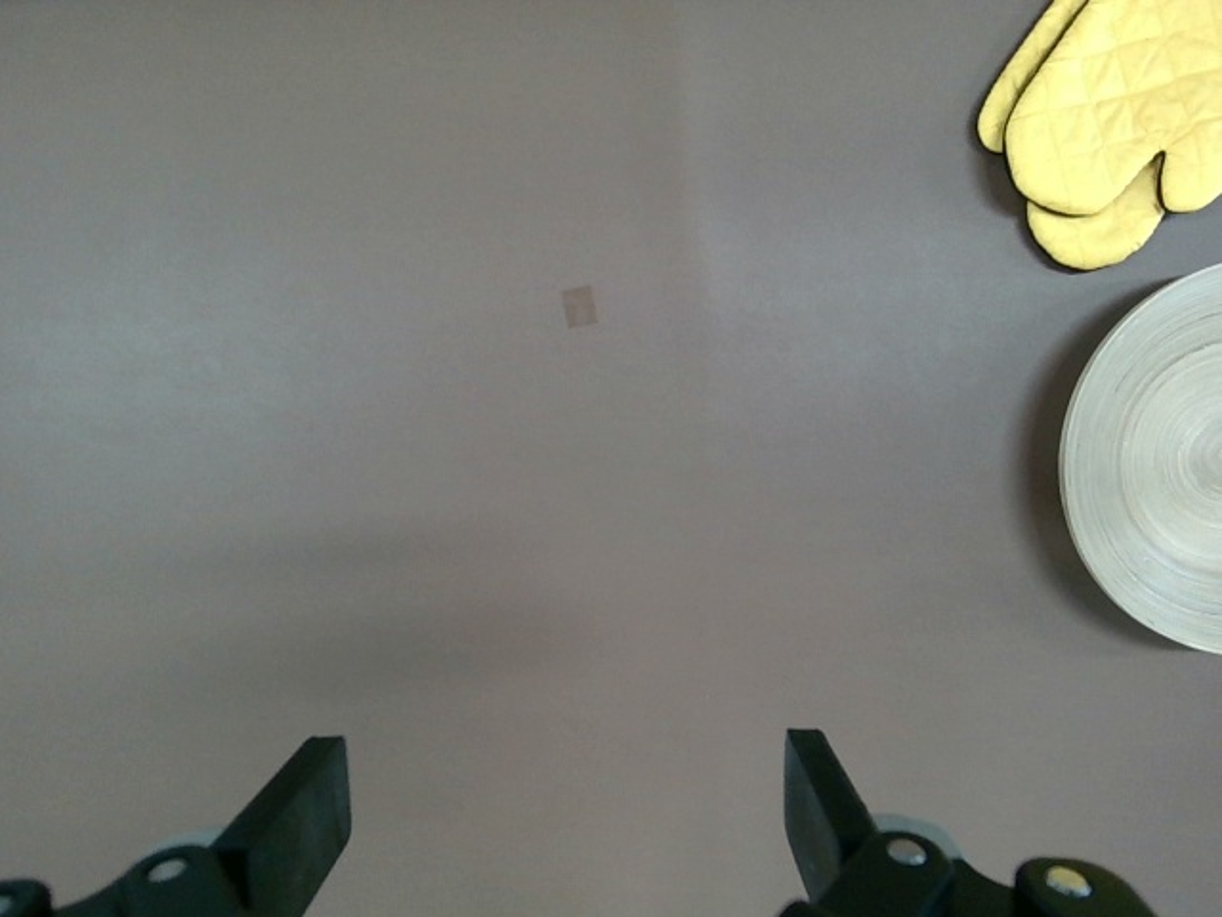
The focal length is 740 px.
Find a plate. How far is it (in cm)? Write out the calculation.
Position in the image: (1142, 421)
Opposite edges: (1140, 304), (1140, 621)
Size in pixels = 621 - 304 = 317 px
Real size: about 24.0 cm
Depth = focal length * real size / size in pixels = 740 * 24.0 / 317 = 56.0 cm
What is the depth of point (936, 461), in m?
0.590
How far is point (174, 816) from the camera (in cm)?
62.0
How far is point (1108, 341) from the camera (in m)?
0.540
